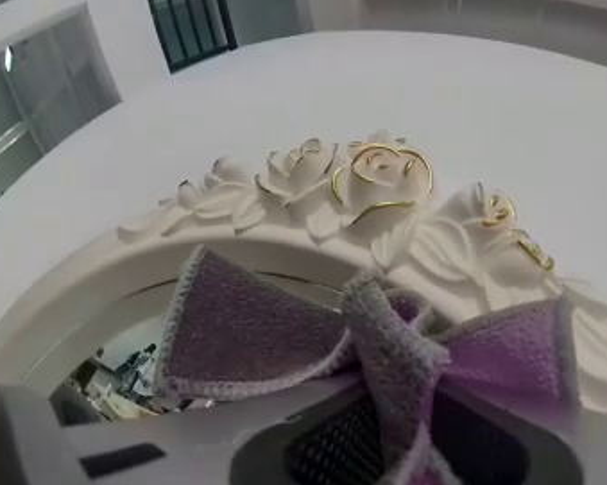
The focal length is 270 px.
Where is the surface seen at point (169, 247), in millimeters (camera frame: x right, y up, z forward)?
(-88, -3, 185)

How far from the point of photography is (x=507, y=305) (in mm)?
76

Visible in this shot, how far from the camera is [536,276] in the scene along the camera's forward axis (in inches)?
2.91

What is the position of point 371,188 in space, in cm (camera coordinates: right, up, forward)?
(3.0, 2.5, 12.2)

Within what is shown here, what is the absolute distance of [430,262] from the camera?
0.100 metres

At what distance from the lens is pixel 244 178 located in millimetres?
180

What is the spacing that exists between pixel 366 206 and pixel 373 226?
0.010 metres

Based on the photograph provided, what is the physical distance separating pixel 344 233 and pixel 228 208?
0.260 feet

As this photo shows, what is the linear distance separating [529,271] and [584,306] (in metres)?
0.026

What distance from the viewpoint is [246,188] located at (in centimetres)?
17.5

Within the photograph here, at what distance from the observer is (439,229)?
0.342ft

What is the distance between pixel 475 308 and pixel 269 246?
0.110m

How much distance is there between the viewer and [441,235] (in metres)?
0.103

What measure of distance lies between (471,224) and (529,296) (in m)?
0.037

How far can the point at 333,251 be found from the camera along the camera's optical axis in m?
0.132

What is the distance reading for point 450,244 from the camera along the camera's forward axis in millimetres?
98

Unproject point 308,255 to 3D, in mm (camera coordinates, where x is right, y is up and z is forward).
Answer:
(3, -6, 143)
